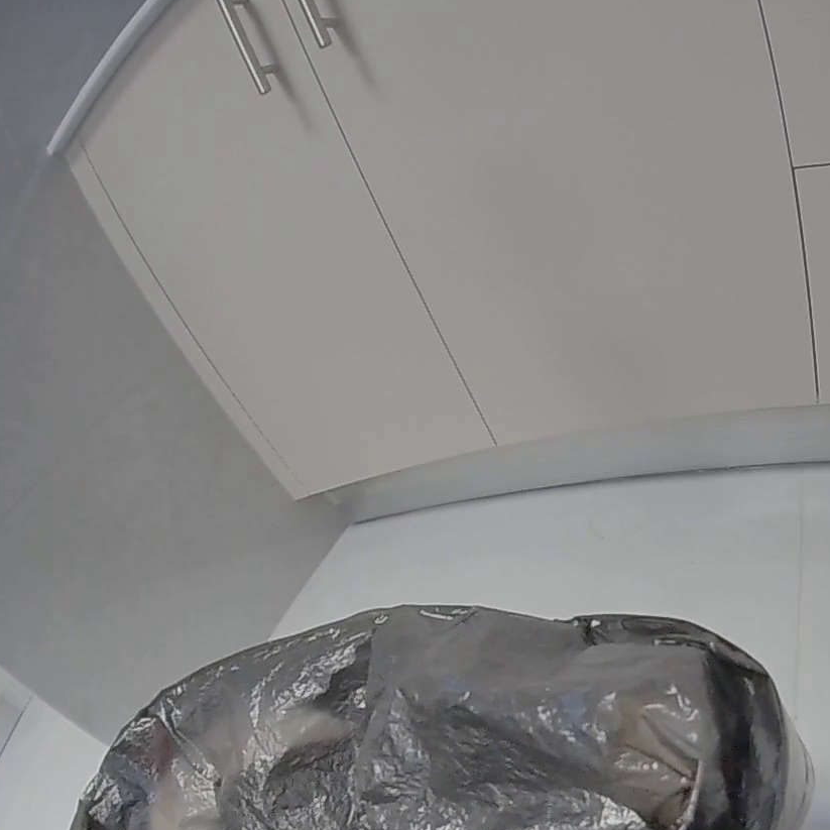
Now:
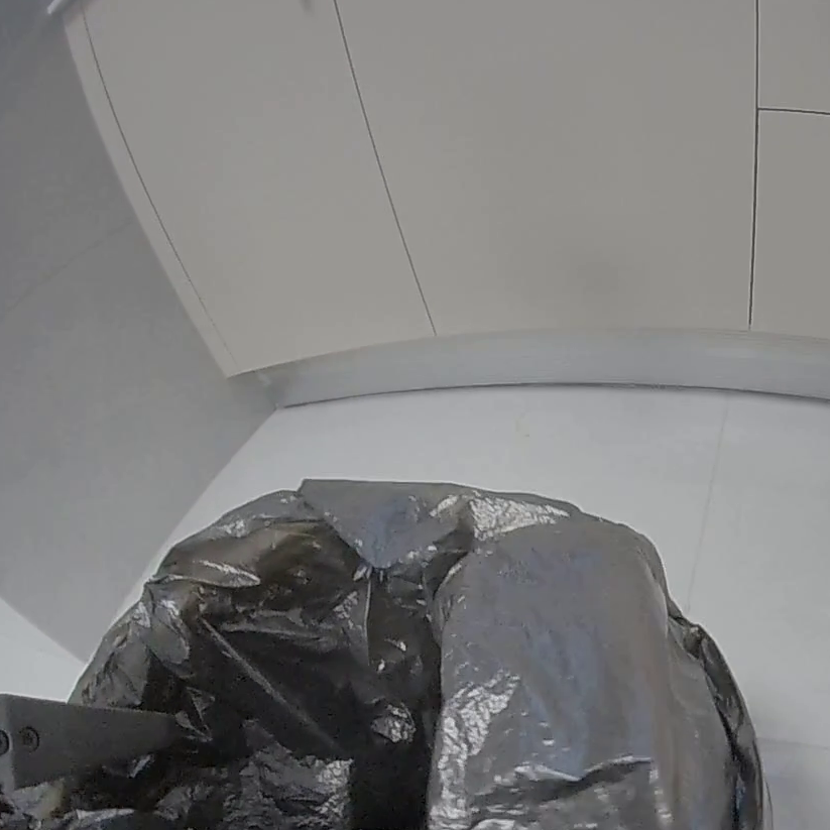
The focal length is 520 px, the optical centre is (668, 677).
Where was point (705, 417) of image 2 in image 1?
[781, 495]
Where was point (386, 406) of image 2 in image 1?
[456, 515]
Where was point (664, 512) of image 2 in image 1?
[754, 608]
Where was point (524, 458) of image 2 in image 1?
[601, 561]
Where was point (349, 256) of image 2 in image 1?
[399, 373]
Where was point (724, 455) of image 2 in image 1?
[808, 536]
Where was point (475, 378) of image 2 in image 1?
[541, 479]
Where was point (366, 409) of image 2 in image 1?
[436, 520]
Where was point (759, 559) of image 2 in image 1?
out of view
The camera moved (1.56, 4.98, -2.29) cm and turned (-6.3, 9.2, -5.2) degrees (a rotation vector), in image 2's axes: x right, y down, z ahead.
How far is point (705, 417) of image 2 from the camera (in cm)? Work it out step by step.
In image 1: (781, 495)
Lens distortion: too large to triangulate
Depth ≈ 59.0 cm
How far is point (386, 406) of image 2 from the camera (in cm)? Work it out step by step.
In image 1: (456, 515)
Lens distortion: too large to triangulate
Depth ≈ 66.5 cm
